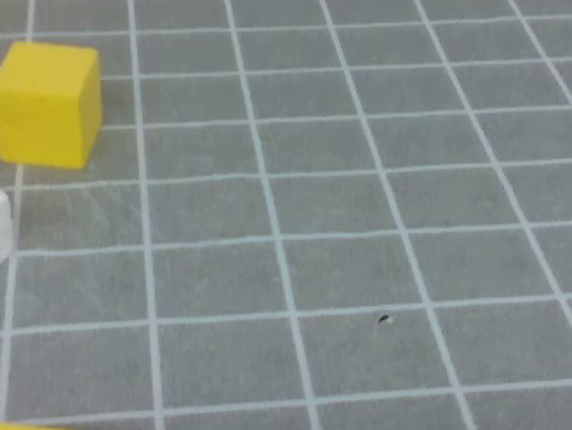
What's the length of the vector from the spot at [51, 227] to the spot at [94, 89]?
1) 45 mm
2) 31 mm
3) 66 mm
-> 3)
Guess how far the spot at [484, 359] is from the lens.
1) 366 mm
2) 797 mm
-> 1)
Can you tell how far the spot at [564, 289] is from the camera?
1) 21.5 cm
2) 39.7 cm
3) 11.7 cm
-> 2)
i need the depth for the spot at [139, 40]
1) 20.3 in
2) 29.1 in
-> 1)
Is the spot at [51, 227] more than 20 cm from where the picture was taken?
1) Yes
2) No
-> 1)
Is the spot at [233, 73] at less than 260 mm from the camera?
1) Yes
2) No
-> 2)
